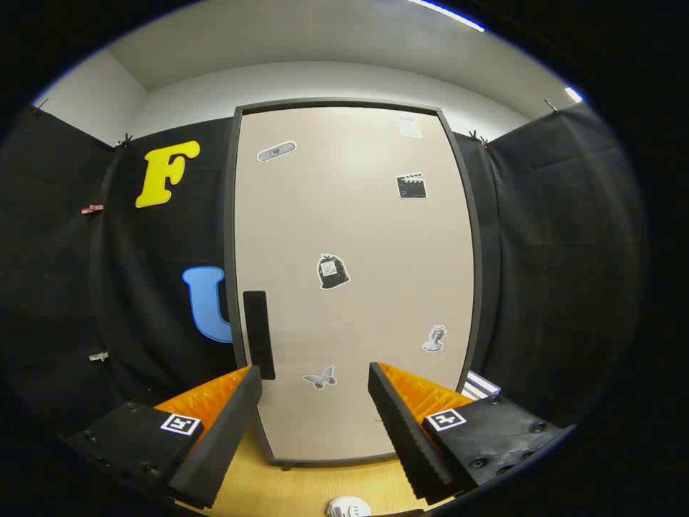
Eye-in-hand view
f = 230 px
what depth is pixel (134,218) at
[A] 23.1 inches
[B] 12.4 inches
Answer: [A]
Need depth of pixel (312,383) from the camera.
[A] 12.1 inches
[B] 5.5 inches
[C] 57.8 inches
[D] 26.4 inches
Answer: [A]
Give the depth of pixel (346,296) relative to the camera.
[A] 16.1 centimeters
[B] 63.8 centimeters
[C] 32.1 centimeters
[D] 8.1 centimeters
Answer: [C]
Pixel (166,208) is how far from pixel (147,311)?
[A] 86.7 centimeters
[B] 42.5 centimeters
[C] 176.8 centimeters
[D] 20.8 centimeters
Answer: [B]
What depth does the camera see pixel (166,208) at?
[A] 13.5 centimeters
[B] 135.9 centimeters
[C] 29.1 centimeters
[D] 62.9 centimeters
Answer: [D]
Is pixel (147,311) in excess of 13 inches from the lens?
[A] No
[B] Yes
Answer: [B]
